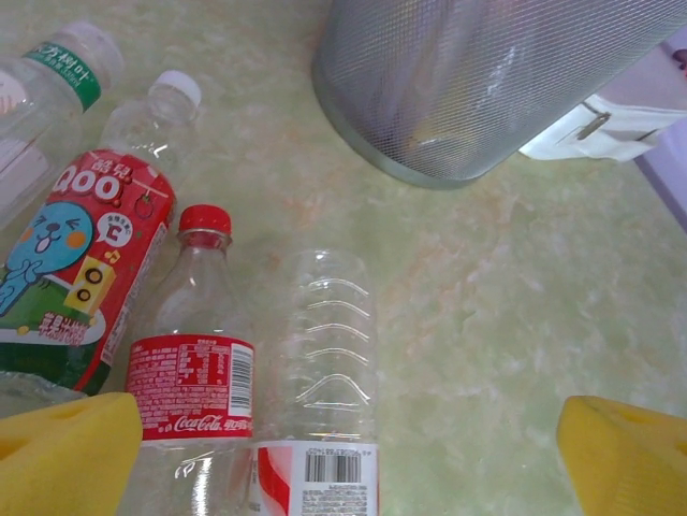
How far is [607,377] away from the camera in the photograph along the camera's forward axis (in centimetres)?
38.4

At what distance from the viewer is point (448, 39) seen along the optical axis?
0.27 metres

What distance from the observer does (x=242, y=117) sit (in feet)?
1.12

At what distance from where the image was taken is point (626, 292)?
0.45m

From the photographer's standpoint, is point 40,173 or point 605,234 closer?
point 40,173

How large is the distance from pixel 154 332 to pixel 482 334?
0.830 feet

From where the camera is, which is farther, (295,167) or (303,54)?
(303,54)

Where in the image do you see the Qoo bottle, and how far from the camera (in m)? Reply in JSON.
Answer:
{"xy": [87, 257], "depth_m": 0.194}

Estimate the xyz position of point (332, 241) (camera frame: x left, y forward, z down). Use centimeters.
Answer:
(0.9, 32.6, -1.3)

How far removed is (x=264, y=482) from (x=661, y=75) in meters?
0.61

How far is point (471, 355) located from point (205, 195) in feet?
0.78

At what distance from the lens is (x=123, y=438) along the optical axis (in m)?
0.09

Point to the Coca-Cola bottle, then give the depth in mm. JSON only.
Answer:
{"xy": [192, 355], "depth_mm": 193}

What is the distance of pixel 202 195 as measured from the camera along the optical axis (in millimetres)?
298

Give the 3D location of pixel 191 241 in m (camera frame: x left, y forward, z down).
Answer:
(0.087, 0.241, -0.009)

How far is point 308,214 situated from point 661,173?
0.59 meters

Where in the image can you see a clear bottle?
(323, 344)

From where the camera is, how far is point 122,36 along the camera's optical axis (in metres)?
0.33

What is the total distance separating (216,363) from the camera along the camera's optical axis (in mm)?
196

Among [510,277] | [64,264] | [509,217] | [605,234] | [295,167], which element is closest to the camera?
[64,264]
